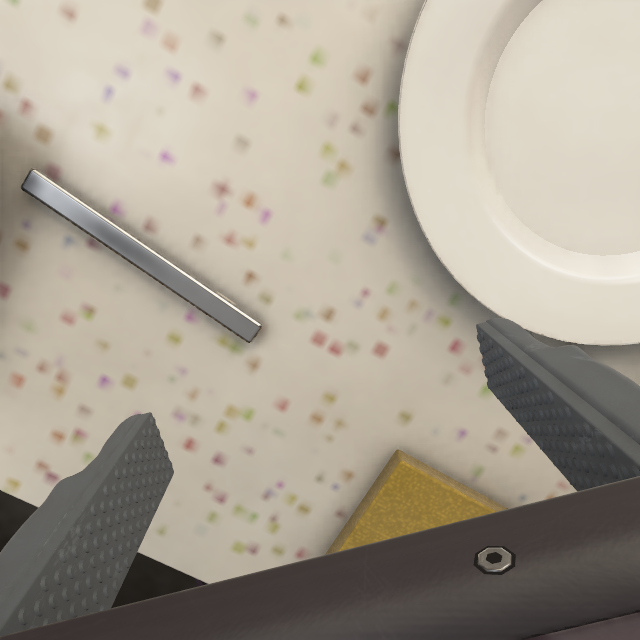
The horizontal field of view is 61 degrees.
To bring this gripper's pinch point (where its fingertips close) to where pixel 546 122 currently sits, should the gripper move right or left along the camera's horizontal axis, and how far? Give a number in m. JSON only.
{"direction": "right", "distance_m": 0.128}

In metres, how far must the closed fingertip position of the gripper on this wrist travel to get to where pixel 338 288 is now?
0.159

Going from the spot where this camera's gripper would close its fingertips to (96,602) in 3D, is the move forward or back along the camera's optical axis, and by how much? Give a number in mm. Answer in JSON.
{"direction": "back", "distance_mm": 60}

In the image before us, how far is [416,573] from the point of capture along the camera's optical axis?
0.211 feet

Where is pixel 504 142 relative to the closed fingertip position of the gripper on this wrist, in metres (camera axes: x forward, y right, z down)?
(0.128, 0.105, -0.128)

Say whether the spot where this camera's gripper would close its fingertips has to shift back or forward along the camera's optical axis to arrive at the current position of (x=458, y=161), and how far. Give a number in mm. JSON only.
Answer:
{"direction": "forward", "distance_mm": 117}

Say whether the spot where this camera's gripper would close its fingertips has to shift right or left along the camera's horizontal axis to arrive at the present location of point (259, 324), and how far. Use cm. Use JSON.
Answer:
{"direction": "left", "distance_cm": 3.7}

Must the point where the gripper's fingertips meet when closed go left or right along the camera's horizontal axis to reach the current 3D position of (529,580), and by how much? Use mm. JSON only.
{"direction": "right", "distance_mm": 22}

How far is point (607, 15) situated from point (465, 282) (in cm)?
16.2

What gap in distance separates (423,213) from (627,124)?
128 millimetres

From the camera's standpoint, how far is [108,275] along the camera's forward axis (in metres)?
0.331

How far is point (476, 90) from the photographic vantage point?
297mm

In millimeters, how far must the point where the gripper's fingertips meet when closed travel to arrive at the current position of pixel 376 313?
163

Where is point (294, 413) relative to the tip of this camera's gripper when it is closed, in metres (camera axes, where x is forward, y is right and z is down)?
(0.172, -0.017, 0.034)

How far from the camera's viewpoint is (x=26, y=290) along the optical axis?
33.3cm

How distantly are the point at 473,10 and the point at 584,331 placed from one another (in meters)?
0.188

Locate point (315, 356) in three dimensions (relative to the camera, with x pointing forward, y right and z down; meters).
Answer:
(0.346, -0.003, 0.023)

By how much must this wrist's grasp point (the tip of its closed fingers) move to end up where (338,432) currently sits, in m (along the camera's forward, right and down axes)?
(0.176, 0.012, 0.047)

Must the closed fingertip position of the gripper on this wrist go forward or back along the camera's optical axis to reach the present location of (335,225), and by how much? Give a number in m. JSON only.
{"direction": "forward", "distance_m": 0.143}

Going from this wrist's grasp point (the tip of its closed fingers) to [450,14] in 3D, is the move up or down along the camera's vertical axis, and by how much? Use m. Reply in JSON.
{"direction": "up", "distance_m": 0.184}
